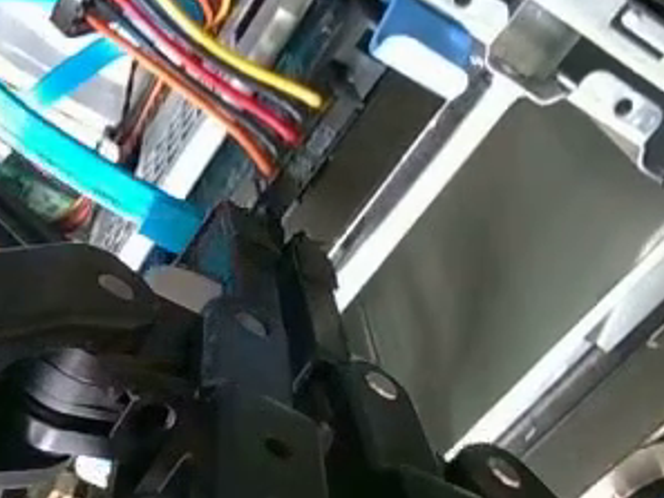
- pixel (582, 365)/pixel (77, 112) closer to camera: pixel (582, 365)
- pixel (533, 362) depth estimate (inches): 7.2
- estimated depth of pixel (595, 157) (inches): 8.8
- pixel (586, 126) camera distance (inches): 9.3
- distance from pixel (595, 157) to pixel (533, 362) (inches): 2.5
